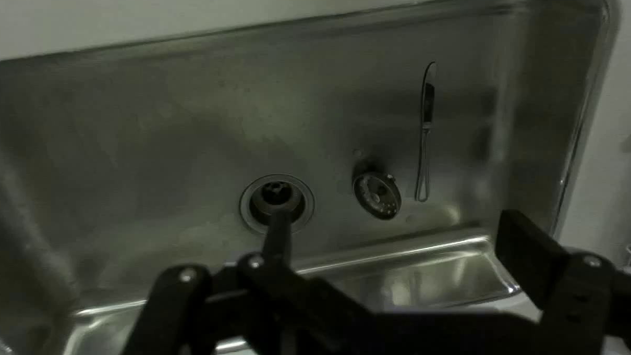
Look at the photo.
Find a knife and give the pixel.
(x=425, y=127)
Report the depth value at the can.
Can't see any can.
